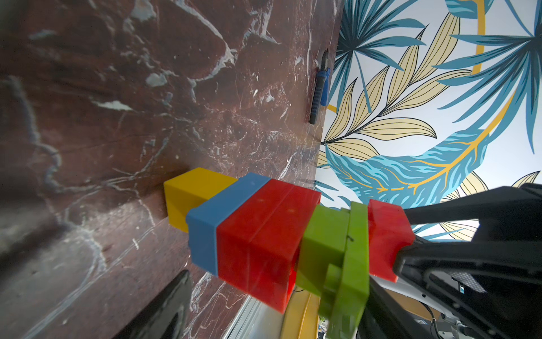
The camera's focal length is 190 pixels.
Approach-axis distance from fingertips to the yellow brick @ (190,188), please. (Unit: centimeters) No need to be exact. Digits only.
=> 4
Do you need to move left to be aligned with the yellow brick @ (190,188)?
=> yes
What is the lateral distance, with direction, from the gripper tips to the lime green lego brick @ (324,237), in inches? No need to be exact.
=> 1 right
